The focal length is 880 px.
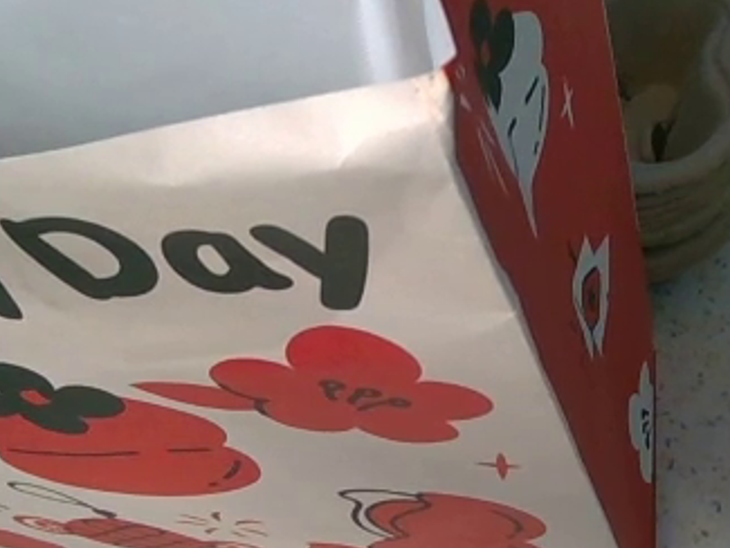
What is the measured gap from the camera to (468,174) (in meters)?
0.084

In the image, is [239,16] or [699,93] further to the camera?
[699,93]

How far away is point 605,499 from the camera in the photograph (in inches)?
6.42

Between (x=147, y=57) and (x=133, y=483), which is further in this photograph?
(x=147, y=57)

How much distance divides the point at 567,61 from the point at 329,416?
0.091 metres

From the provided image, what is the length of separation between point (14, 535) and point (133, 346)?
0.153 meters

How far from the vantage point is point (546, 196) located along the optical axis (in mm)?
171

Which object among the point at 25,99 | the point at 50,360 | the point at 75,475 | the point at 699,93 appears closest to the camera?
the point at 50,360

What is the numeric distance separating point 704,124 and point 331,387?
8.16 inches

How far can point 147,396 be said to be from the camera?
139 mm

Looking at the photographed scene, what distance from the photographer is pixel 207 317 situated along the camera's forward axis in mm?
112

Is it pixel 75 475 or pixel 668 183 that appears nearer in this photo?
pixel 75 475

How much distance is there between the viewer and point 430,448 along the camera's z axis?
14.3 cm

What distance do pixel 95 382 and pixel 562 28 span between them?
0.110 meters

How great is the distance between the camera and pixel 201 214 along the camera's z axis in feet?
0.295

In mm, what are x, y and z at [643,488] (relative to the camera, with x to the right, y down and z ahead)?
(83, 63, 252)

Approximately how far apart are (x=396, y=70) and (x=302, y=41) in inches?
1.17

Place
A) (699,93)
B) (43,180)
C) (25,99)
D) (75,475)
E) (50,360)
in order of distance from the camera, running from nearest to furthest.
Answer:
(43,180) < (50,360) < (75,475) < (25,99) < (699,93)

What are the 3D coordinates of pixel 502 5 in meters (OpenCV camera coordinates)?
(0.022, -0.042, 0.144)

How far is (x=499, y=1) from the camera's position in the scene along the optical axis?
14.3 centimetres

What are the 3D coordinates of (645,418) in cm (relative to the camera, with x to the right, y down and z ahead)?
(8.7, 4.5, 26.5)

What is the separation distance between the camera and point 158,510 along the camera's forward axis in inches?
7.70

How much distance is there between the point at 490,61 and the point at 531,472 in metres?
0.067
